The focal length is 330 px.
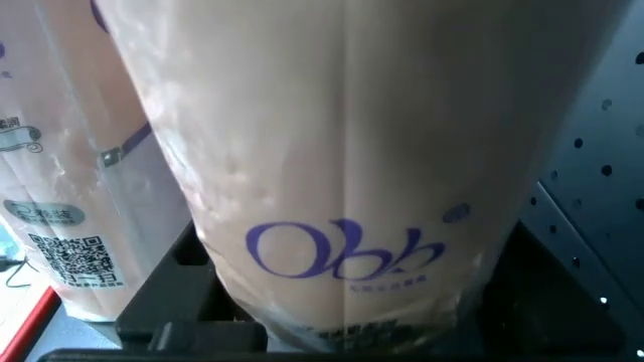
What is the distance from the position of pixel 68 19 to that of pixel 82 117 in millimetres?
29

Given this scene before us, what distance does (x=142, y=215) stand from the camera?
0.451ft

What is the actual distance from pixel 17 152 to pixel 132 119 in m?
0.034

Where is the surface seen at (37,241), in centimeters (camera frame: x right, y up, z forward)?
(-11.4, -2.4, 13.5)

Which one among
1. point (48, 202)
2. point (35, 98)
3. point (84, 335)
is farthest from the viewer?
point (84, 335)

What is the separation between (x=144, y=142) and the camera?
122mm

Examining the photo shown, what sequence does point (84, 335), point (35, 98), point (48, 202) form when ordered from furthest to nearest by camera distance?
point (84, 335) > point (48, 202) > point (35, 98)

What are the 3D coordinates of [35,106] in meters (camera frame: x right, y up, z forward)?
(-0.082, 0.022, 0.097)

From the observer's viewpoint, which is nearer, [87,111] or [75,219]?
[87,111]

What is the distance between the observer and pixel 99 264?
0.145 meters

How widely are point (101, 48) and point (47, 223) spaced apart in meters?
0.074

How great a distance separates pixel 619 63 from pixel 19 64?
0.860ft

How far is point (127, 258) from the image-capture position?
14.7 centimetres

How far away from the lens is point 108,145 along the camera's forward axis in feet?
0.368

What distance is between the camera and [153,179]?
0.432ft

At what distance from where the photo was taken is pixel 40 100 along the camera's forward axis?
9.6 centimetres

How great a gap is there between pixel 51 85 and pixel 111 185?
4.0cm

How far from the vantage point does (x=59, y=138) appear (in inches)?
4.12

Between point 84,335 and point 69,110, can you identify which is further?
point 84,335

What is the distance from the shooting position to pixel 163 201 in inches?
5.54

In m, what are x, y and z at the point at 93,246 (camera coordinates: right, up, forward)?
(-0.094, -0.027, 0.138)

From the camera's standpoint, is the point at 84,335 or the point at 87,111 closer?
the point at 87,111
